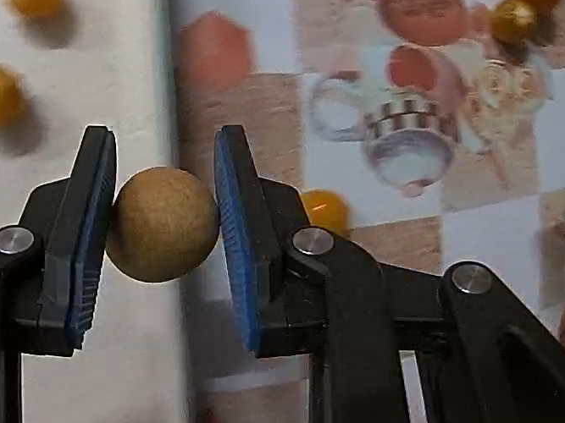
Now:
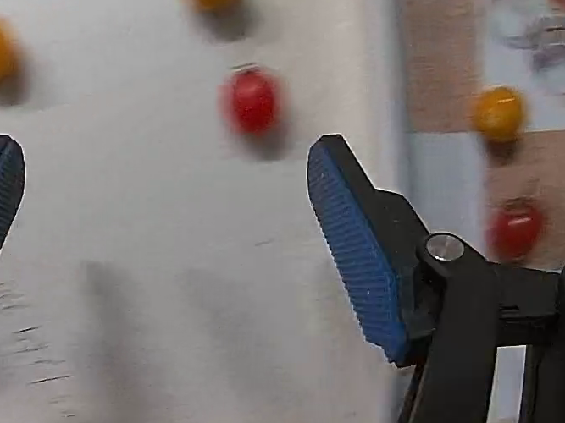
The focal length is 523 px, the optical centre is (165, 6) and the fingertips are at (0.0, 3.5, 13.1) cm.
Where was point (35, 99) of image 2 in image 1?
out of view
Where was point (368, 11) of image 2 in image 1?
[157, 124]
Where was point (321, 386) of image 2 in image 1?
out of view
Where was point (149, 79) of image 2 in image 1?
out of view
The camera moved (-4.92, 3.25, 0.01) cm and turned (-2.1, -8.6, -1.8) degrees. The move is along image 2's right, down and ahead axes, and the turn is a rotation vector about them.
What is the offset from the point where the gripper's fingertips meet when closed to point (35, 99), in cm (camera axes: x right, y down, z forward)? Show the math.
Same point in image 1: out of view, so can't triangulate
Depth by eye ≈ 17.6 cm
Right of the camera = (x - centre x) · depth / focal length = (35 - 165) · 17.6 / 523 = -4.4 cm
Down from the camera = (y - centre y) · depth / focal length = (99 - 6) · 17.6 / 523 = 3.1 cm
From the fingertips = (right, down, depth) - fingertips = (-4.4, 3.1, 17.6) - (0.0, 3.5, 13.1) = (-4.4, -0.4, 4.5) cm
Between the fingers? no
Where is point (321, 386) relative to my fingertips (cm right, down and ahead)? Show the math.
Same point in image 1: out of view, so can't triangulate
Depth by eye ≈ 14.1 cm
Right of the camera ≈ 5.4 cm
Down from the camera ≈ 13.2 cm
From the fingertips = (right, down, depth) - fingertips = (5.4, 13.2, 14.1) - (0.0, 3.5, 13.1) = (5.4, 9.7, 1.0) cm
Between the fingers? no
